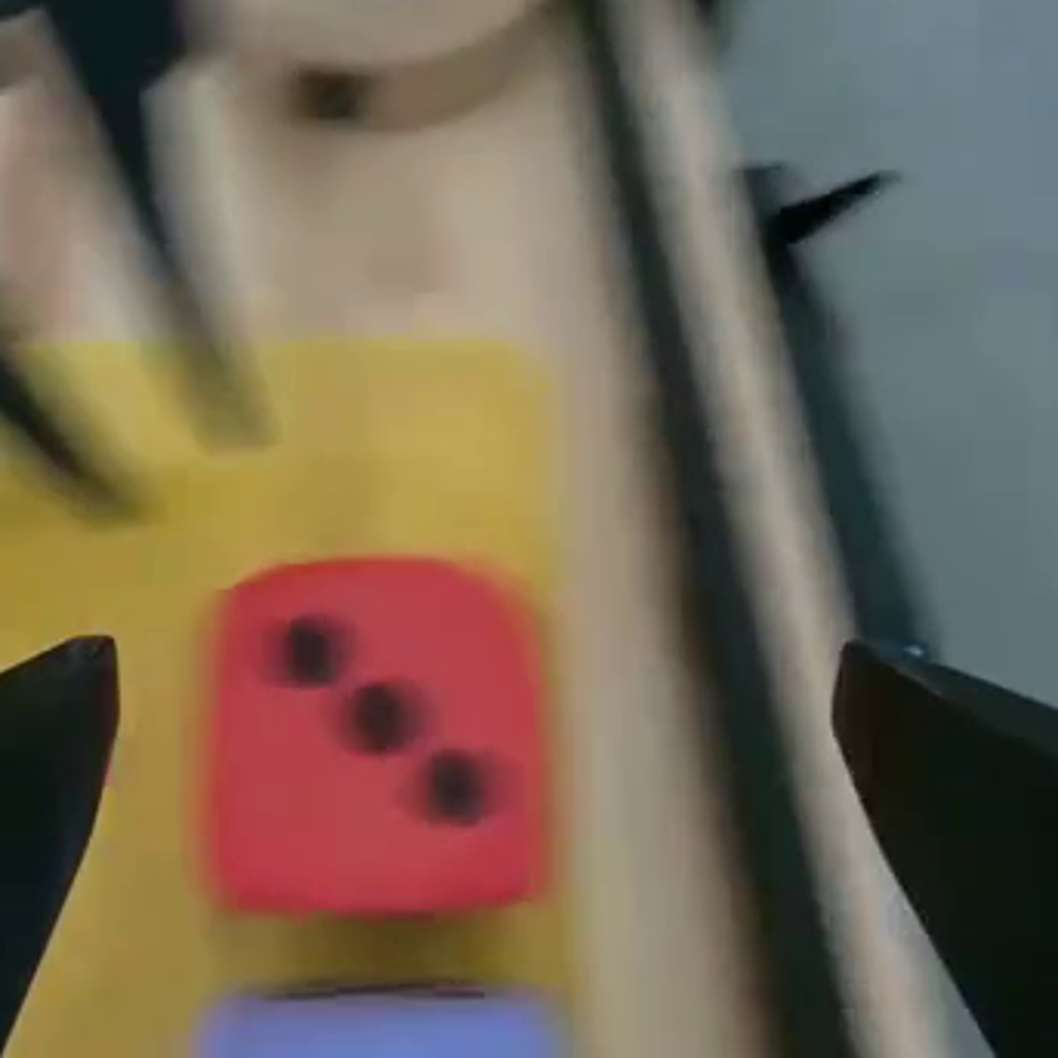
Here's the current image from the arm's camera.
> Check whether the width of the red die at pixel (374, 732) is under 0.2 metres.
yes
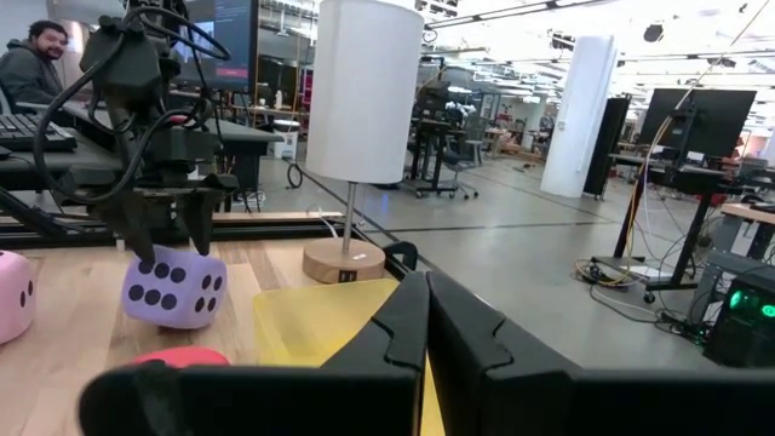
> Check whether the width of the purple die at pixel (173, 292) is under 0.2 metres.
yes
